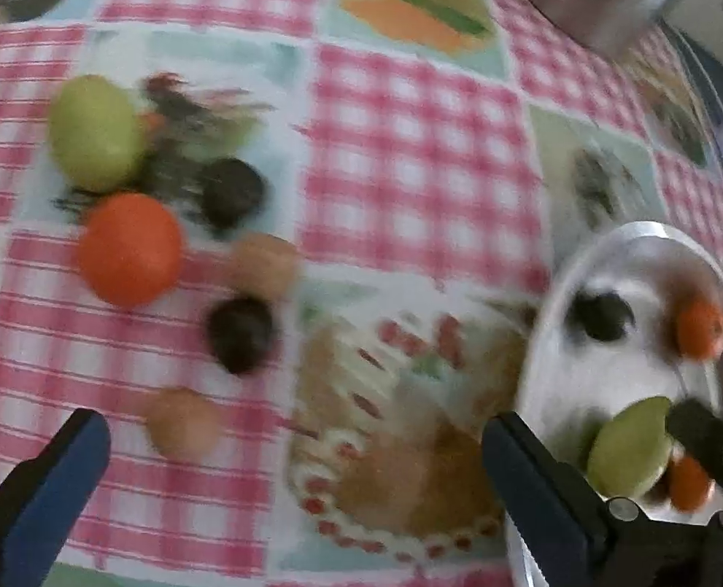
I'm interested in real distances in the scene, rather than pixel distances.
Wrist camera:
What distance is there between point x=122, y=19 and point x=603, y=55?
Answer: roughly 340 mm
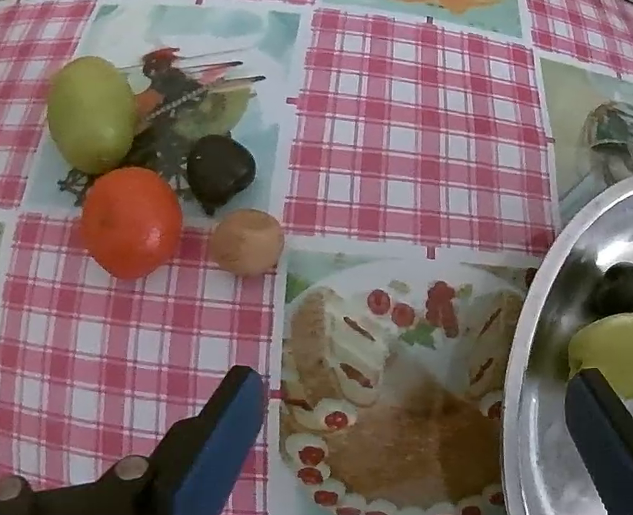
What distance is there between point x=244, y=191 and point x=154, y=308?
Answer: roughly 59 mm
